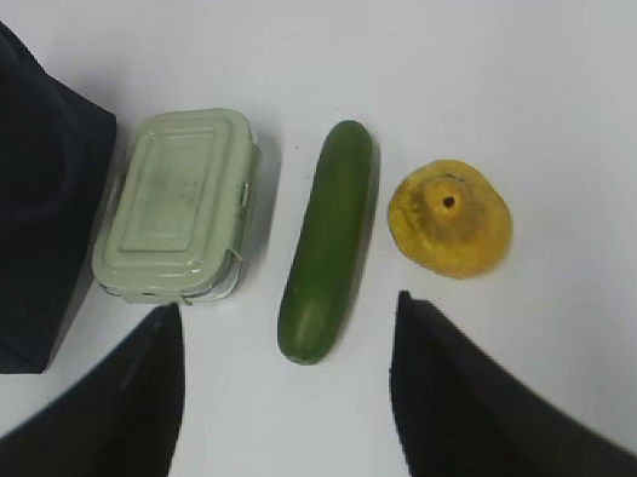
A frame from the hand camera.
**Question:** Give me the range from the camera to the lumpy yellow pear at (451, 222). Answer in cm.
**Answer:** 32.0

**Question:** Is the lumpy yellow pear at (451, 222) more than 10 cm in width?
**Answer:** no

